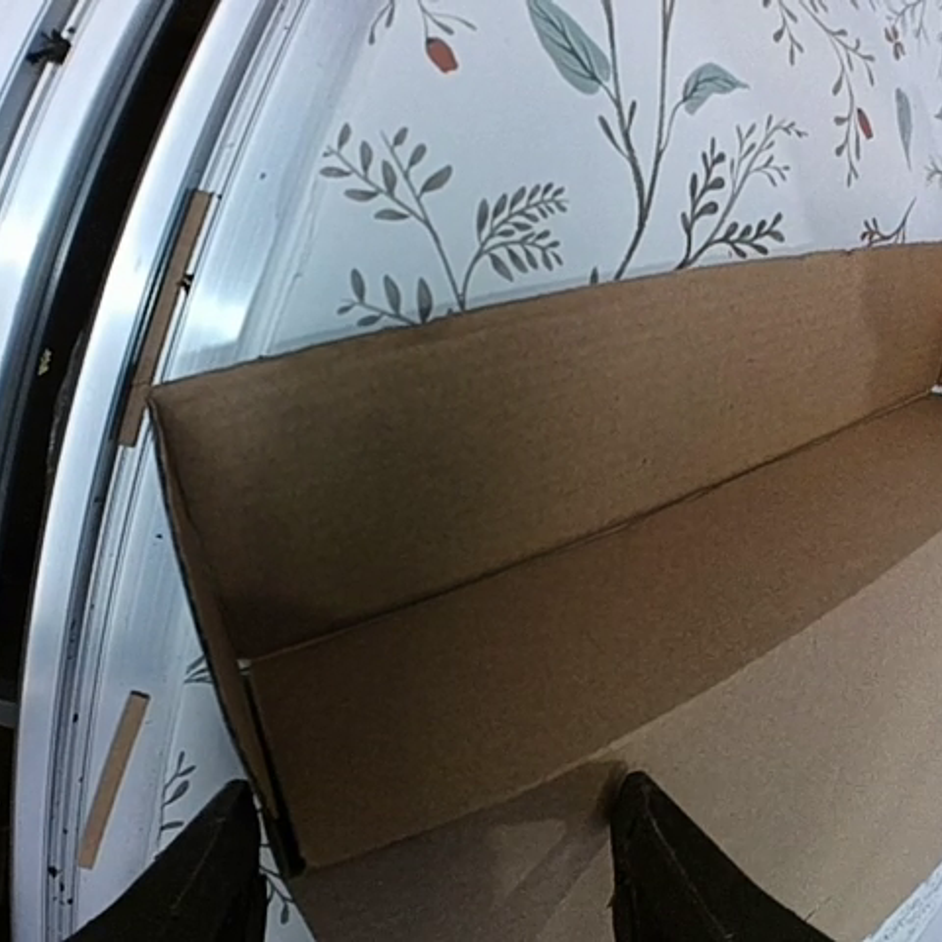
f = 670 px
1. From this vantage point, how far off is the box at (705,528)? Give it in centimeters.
13.8 centimetres
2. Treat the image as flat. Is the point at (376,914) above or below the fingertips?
below
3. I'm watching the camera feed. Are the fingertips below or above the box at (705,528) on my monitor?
below
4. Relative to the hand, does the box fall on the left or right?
right
